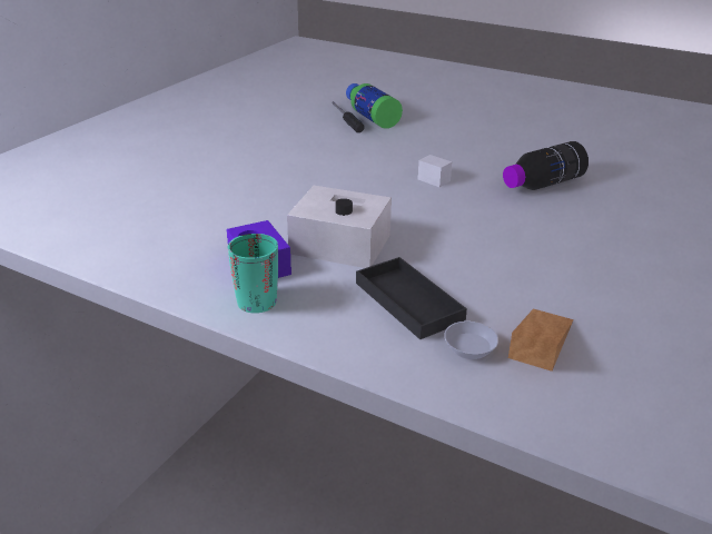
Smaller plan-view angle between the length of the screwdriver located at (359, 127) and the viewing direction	22 deg
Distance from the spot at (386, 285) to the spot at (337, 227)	0.085 metres
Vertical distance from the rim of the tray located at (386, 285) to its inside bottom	0.014 metres
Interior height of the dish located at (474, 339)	0.010 metres
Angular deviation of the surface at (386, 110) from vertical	0 deg
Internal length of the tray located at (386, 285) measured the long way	0.114 metres
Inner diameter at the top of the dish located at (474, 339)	0.050 metres
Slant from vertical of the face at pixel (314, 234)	0 deg
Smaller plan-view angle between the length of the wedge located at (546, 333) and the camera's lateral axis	63 deg
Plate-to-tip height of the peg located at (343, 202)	0.012 metres
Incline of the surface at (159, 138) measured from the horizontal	0 deg
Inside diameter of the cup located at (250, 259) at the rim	0.046 metres
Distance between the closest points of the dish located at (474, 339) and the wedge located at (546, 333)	0.012 metres
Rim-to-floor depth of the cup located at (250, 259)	0.064 metres
